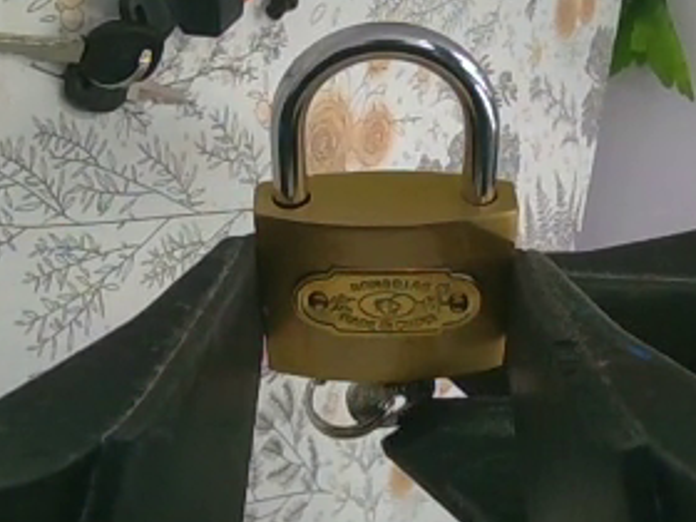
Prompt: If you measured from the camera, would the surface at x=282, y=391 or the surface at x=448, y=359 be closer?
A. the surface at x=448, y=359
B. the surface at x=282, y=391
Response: B

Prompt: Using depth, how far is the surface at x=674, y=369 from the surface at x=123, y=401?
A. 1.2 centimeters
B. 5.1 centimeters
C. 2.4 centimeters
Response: B

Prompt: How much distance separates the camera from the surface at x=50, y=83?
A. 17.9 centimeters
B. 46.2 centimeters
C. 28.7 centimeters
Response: C

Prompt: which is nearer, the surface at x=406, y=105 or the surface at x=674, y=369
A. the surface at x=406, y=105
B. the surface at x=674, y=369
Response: B

